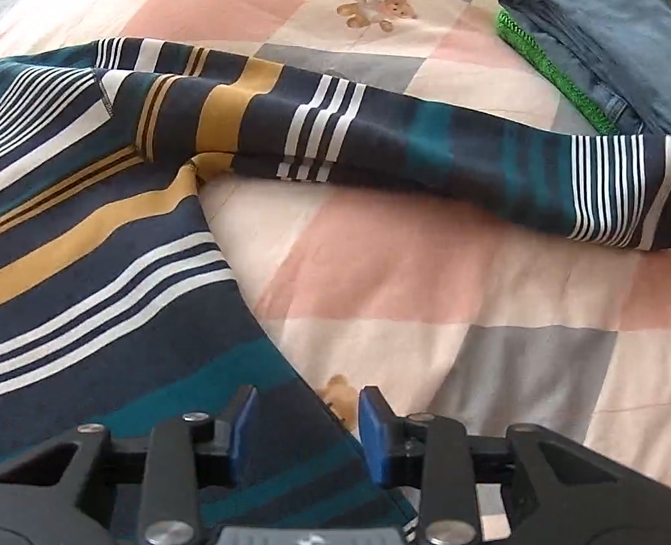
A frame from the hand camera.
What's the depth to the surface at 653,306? Around 0.321 metres
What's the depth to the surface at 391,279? Around 0.300 metres
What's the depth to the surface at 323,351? Around 0.273 metres
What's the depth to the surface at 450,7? Around 0.438 metres
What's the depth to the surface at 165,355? Around 0.253 metres
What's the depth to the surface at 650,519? Around 0.055 metres
